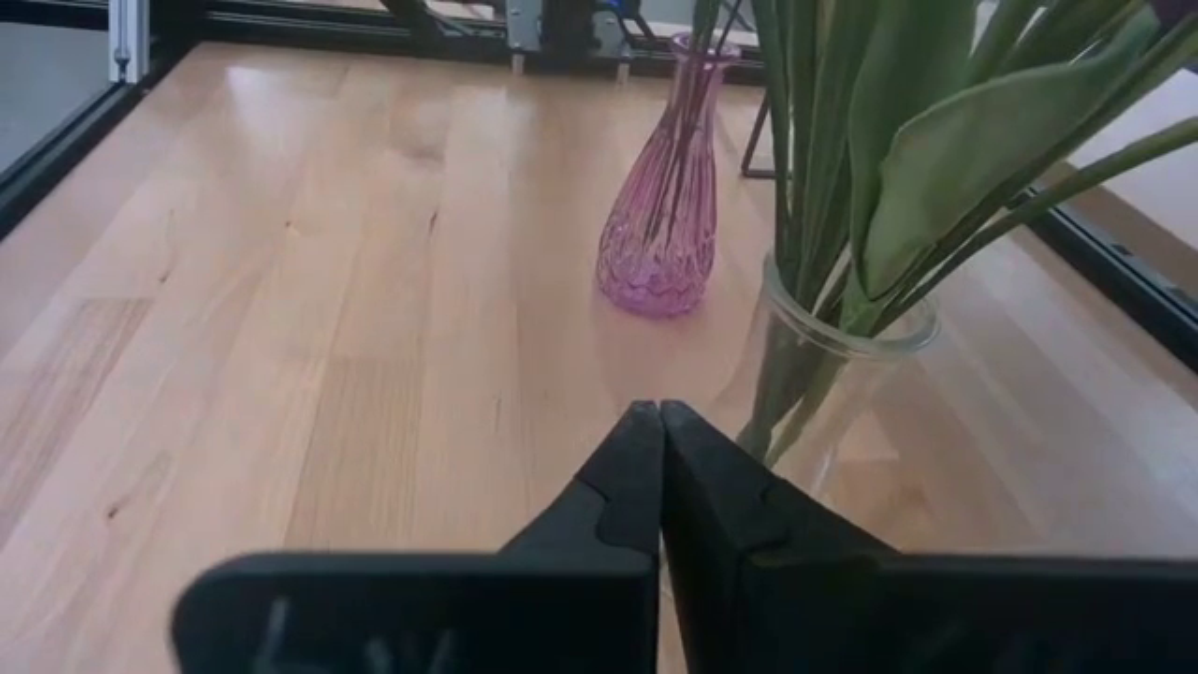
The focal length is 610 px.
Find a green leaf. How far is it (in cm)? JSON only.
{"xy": [983, 133], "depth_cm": 7.3}
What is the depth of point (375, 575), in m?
0.035
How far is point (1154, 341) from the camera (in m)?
0.404
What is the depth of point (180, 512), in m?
0.235
